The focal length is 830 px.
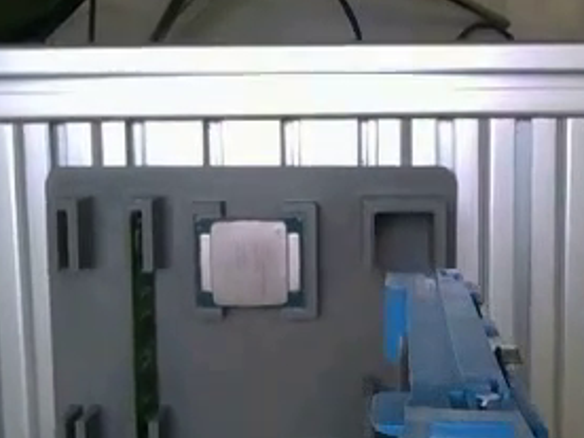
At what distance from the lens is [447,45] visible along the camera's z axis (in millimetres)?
412

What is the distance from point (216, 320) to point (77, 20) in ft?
3.067

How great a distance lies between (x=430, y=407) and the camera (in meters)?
0.124

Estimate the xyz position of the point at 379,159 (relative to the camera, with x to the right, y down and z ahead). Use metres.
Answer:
(0.045, -0.030, 0.421)

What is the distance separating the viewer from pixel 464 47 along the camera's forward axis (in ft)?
1.349

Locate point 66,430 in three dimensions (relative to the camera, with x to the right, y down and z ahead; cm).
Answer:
(-10.9, 10.4, 42.2)

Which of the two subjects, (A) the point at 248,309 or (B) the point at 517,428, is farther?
(A) the point at 248,309

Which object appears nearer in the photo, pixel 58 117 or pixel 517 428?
pixel 517 428

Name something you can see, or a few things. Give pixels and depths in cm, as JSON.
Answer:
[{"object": "fixture plate", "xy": [254, 392], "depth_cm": 43.2}, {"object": "small silver chip", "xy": [248, 259], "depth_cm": 41.1}]

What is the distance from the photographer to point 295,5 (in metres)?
1.192

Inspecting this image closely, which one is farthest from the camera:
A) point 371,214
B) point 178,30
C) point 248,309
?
point 178,30

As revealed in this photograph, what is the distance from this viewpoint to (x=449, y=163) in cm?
41.9

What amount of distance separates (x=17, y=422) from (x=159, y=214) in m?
0.137

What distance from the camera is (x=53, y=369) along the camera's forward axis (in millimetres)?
442

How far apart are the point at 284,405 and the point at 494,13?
894 mm

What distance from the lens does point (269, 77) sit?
1.384ft

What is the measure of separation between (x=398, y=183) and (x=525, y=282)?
86mm

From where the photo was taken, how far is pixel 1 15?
1221 mm
